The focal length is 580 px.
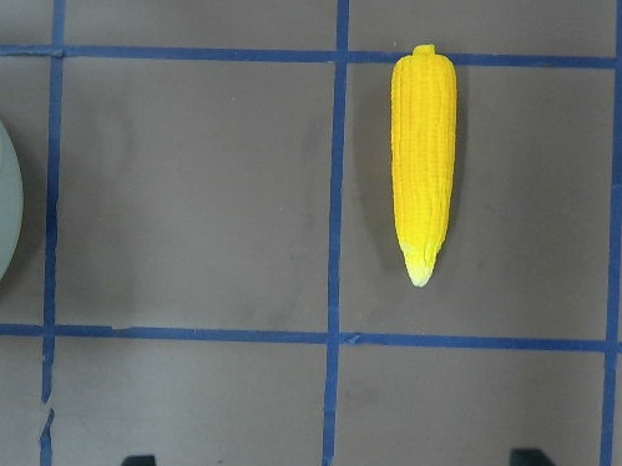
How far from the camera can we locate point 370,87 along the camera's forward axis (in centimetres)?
49.8

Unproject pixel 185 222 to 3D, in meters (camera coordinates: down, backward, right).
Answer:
(-0.009, -0.492, -0.108)

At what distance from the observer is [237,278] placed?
0.49 meters

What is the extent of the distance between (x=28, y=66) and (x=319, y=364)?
0.36 m

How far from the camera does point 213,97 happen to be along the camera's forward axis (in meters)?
0.49

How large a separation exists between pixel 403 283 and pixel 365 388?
0.10m

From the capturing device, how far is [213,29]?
1.621 ft

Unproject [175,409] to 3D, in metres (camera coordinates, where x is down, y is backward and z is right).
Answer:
(0.153, -0.490, -0.117)

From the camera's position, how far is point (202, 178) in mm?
493

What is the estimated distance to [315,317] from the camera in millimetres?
494

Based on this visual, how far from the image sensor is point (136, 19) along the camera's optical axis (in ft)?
1.61

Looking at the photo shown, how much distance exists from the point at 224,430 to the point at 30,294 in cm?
20.5

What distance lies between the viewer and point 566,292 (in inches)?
19.69

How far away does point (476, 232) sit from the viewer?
1.637 feet

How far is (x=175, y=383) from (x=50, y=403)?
110 millimetres

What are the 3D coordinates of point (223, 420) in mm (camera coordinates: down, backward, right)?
(162, -491, -75)

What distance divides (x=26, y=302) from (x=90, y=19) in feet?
0.81

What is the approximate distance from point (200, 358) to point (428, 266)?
0.680ft
